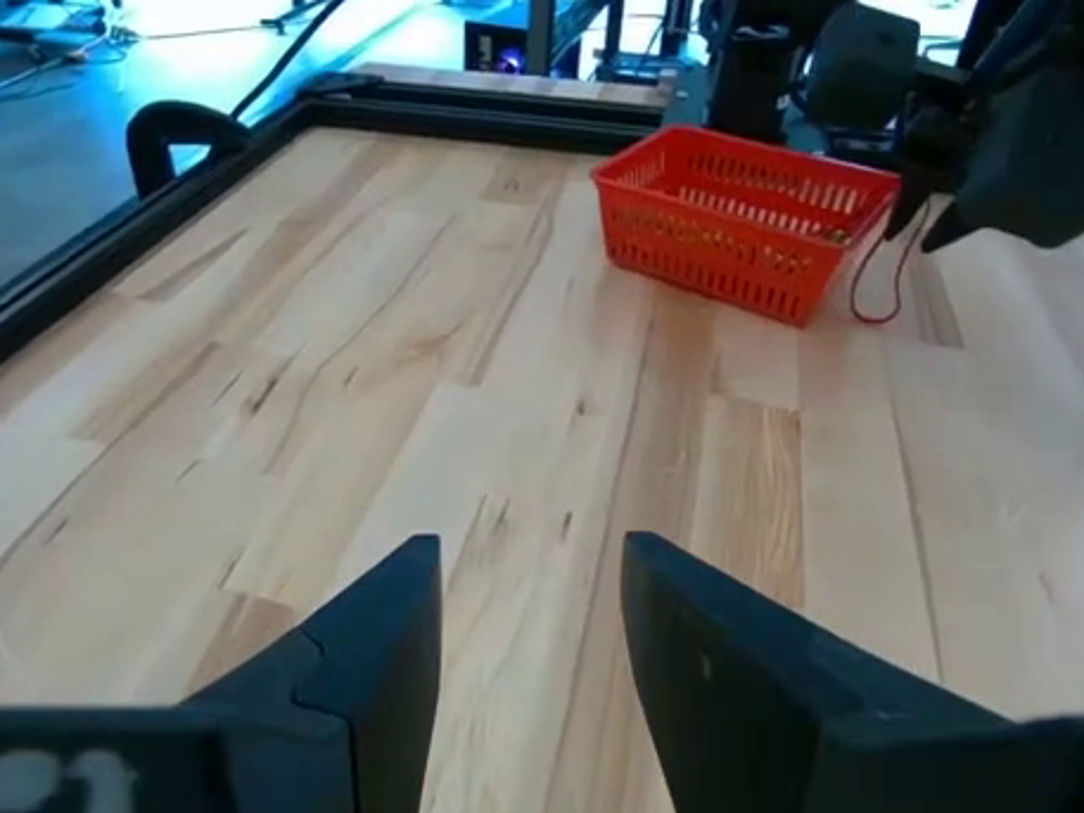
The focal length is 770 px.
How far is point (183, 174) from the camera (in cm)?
55.7
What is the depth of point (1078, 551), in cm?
30.4
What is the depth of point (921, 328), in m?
0.426
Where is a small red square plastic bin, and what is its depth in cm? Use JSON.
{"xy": [736, 250], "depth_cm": 41.5}
